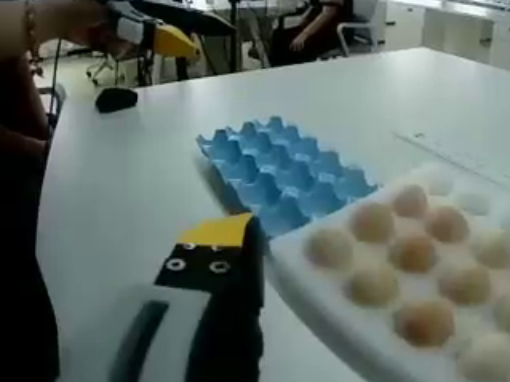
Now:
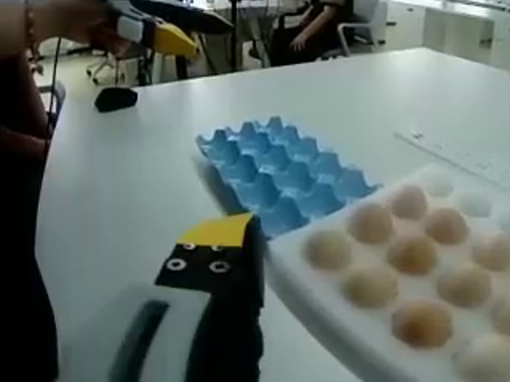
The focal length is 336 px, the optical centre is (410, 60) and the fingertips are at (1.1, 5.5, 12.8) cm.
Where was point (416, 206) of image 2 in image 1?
[417, 205]
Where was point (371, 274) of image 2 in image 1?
[373, 272]
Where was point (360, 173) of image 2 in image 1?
[361, 172]
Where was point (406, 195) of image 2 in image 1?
[407, 194]
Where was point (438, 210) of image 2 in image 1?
[439, 208]
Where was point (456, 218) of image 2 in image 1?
[457, 216]
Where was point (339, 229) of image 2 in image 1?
[340, 228]
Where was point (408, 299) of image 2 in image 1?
[410, 297]
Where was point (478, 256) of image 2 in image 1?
[479, 255]
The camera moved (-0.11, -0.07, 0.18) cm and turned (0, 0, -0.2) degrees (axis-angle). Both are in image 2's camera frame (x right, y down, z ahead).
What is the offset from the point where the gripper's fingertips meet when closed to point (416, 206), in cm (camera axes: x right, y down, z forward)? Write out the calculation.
Match in image 1: (417, 205)
Lens distortion: small
Corrected for the turn = (417, 205) rotated by (0, 0, 0.2) degrees = (416, 205)
Shift in y = 205 - 206 = -1 px, too small to triangulate
Estimated depth ~ 30.9 cm
Right of the camera ~ 0.6 cm
Down from the camera ~ 14.5 cm
Offset = (right, down, depth) - fingertips = (0.6, 14.5, 30.9) - (1.1, 5.5, 12.8) = (-0.5, 9.0, 18.1) cm
Between the fingers? no
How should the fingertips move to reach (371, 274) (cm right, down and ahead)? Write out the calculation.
Match in image 1: (373, 272)
Lens distortion: too large to triangulate
Estimated depth ~ 23.0 cm
Right of the camera ~ -3.1 cm
Down from the camera ~ 17.3 cm
Offset = (right, down, depth) - fingertips = (-3.1, 17.3, 23.0) - (1.1, 5.5, 12.8) = (-4.2, 11.8, 10.2) cm
Between the fingers? no
